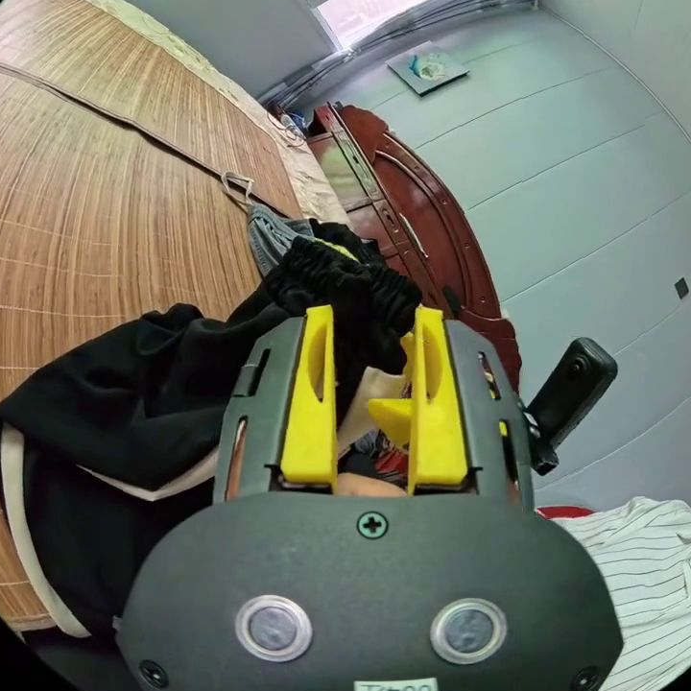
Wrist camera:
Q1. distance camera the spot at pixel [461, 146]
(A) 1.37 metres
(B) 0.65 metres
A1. (A)

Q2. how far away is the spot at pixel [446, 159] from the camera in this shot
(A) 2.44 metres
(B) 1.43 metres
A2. (B)

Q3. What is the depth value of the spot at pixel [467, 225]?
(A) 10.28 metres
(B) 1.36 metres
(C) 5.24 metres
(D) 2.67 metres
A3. (B)

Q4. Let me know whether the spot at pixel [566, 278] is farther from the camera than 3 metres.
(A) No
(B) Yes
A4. (A)

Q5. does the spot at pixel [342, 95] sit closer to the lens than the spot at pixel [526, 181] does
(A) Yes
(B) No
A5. (B)

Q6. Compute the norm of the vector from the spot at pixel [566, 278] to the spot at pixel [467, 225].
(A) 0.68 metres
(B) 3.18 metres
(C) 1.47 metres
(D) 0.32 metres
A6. (A)

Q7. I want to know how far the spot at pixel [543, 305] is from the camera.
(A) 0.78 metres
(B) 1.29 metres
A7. (B)

